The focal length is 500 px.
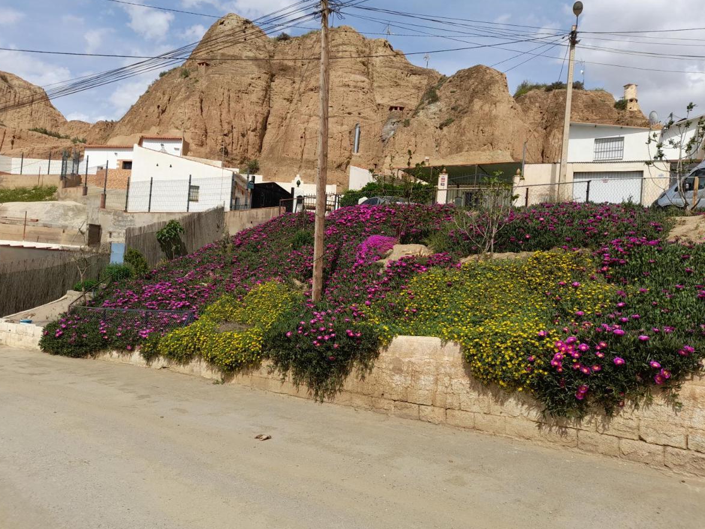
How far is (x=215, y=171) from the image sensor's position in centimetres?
2749

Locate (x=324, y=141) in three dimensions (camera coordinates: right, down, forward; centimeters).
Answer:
(-60, -262, 1068)

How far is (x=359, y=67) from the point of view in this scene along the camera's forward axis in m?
54.5

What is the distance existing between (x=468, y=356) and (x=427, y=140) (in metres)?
40.2

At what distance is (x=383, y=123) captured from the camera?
50800 mm

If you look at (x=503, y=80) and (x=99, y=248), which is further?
(x=503, y=80)

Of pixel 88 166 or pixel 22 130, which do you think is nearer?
pixel 88 166

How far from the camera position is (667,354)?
5.72 metres

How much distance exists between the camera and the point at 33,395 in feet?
29.1

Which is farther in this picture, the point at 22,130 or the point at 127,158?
the point at 22,130

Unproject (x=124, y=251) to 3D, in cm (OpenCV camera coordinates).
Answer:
(-878, -49, 1929)

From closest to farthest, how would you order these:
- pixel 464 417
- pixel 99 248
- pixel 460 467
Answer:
pixel 460 467 → pixel 464 417 → pixel 99 248

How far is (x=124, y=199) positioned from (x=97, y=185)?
926 centimetres

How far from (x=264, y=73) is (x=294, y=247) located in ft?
153

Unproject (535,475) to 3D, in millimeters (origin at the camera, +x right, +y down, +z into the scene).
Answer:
(1983, 2288, 5439)

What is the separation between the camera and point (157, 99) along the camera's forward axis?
2213 inches

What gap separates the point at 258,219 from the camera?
2092 centimetres

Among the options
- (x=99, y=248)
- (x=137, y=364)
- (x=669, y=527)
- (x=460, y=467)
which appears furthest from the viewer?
(x=99, y=248)

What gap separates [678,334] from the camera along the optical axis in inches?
240

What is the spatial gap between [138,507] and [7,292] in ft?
54.0

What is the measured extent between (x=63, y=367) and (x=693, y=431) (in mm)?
12319

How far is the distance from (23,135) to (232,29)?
91.7ft

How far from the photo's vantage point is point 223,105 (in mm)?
52818
